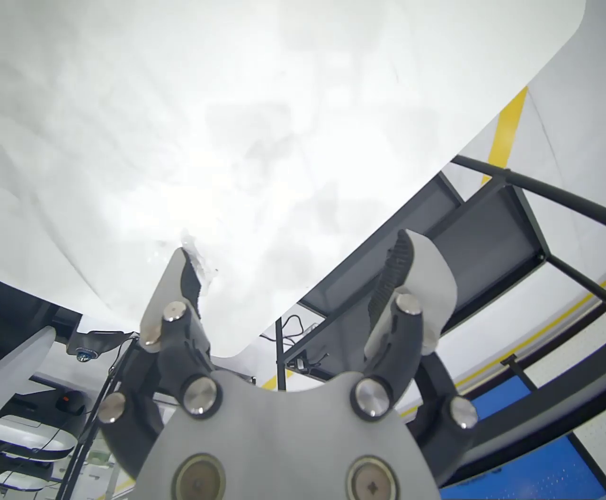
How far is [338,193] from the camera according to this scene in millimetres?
223

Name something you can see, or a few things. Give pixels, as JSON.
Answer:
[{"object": "clear scrap", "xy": [198, 265]}]

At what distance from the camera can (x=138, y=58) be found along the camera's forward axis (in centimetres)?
14.8

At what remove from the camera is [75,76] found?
14.9cm

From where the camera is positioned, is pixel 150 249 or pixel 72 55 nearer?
pixel 72 55

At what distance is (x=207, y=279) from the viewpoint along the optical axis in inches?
10.73

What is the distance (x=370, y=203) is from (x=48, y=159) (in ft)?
0.971

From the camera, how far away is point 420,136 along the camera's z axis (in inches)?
7.71

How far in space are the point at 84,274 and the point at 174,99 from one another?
228mm

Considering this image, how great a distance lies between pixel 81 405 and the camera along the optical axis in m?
1.404

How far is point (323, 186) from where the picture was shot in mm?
217

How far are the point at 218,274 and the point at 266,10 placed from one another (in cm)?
24.4

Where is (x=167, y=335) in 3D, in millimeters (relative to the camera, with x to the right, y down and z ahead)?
(-42, 31, 75)

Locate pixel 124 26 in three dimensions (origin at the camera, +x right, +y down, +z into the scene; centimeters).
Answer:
(-11.3, -14.6, 13.7)

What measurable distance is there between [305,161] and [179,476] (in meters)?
0.203

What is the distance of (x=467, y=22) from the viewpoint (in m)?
0.147

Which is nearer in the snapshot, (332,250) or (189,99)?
(189,99)

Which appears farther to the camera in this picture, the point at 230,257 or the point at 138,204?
the point at 230,257
